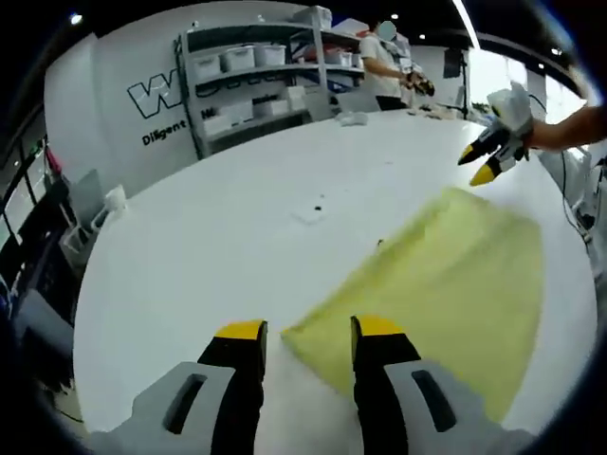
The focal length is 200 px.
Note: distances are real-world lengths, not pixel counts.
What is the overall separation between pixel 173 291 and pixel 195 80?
74.25 inches

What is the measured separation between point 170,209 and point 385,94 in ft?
5.299

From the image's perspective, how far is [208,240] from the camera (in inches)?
10.42

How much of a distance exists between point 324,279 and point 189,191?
0.412 metres

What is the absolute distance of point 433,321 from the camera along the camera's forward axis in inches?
5.22

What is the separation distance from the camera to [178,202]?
0.390m

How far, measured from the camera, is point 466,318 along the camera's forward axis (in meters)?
0.125

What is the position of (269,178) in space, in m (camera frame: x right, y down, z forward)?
(-0.078, -0.100, 0.403)

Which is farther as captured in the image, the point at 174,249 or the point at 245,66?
the point at 245,66

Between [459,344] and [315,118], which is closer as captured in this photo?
[459,344]

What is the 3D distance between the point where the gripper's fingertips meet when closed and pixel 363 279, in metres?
0.079

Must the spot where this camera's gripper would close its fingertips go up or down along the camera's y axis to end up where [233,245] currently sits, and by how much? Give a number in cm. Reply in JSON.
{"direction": "up", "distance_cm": 2.6}

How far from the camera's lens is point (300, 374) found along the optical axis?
0.399ft

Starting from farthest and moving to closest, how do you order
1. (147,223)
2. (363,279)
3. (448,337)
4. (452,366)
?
1. (147,223)
2. (363,279)
3. (448,337)
4. (452,366)

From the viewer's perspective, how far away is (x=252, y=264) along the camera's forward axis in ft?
0.719

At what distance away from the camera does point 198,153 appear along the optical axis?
1978 mm

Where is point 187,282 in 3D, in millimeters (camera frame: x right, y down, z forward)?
(-144, 67, 204)

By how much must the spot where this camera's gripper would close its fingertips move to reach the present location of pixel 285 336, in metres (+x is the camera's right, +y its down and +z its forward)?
(-0.016, 0.038, 0.023)

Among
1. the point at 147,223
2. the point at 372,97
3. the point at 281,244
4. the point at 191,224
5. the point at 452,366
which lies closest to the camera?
the point at 452,366

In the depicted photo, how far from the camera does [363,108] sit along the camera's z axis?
117.3 centimetres

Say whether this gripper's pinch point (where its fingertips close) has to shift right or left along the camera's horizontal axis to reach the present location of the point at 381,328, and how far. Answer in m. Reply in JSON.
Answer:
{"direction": "right", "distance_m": 0.040}

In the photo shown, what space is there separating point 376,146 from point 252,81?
2.358 meters

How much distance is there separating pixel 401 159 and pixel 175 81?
2.414 meters

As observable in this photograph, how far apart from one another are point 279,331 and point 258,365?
0.310 feet

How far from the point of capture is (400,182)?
33.1 cm

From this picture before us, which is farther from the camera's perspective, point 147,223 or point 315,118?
point 315,118

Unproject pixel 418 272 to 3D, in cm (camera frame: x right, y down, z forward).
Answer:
(11.0, 4.5, 17.4)
